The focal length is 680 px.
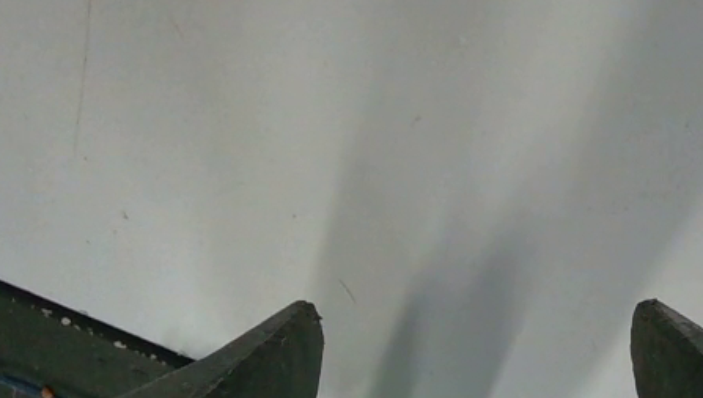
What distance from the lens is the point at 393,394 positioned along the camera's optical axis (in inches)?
13.61

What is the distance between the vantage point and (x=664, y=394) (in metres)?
0.112

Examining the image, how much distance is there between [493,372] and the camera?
0.320 meters

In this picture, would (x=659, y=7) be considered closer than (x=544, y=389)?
Yes

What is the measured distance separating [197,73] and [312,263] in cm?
9.9

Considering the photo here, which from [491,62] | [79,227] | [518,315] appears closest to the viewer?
[491,62]

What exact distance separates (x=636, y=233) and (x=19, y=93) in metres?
0.292

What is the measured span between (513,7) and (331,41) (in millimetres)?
77

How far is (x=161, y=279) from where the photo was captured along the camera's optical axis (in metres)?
0.368

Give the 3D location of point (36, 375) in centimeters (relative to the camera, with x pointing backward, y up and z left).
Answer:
(-42.3, -10.3, 17.8)

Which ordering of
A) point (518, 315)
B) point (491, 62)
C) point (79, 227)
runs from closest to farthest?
point (491, 62)
point (518, 315)
point (79, 227)

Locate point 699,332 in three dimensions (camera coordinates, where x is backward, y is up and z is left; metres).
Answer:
(-0.108, -0.023, -0.060)

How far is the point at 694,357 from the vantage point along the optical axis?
97 millimetres

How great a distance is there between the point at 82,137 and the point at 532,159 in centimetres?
21.4

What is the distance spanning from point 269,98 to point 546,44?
122mm

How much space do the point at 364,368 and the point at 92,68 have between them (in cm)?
18.9

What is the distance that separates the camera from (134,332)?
389 millimetres

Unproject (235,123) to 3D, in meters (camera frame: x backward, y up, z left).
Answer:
(-0.318, 0.033, 0.050)

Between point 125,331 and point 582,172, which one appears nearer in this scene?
point 582,172

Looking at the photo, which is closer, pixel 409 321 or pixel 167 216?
pixel 409 321

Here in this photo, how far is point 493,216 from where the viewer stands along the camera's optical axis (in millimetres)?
290

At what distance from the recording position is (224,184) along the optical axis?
33.3cm

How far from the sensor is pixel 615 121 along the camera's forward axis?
25.6 centimetres
